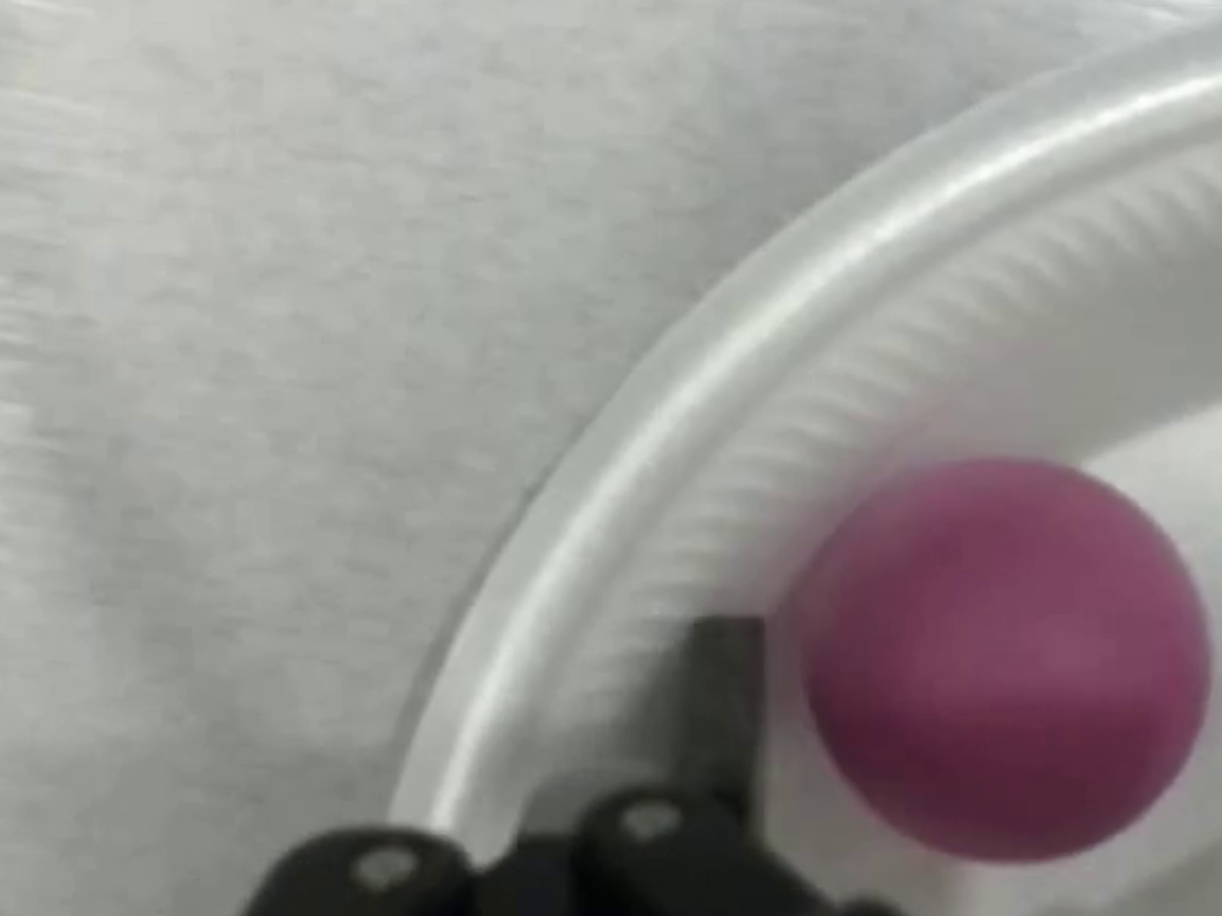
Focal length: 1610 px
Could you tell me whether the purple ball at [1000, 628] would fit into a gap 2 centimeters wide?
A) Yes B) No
B)
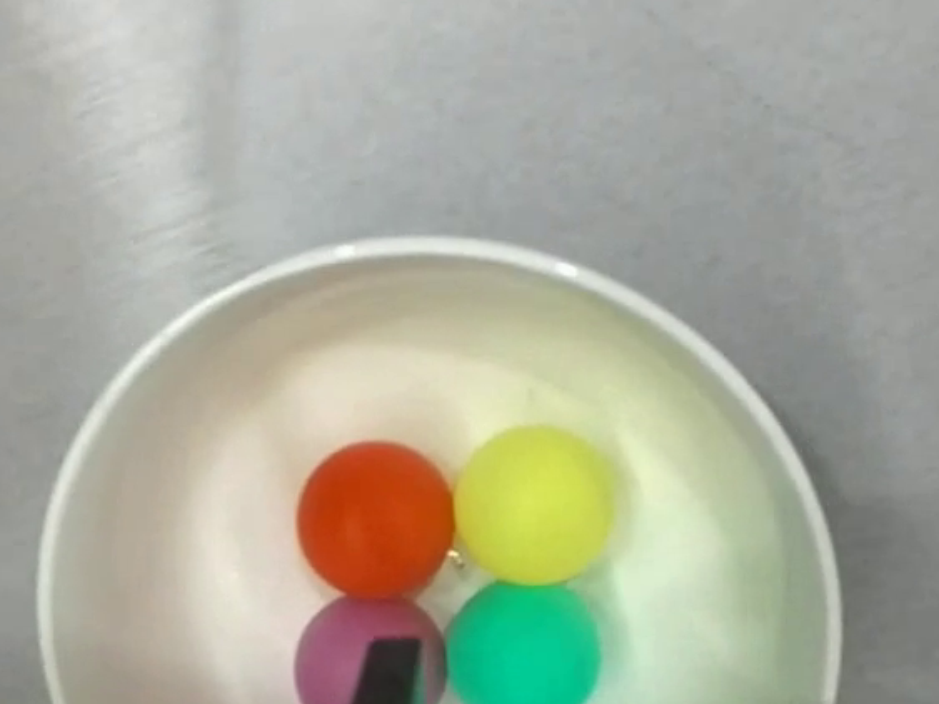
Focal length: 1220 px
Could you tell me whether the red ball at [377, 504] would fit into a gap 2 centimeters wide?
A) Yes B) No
B)
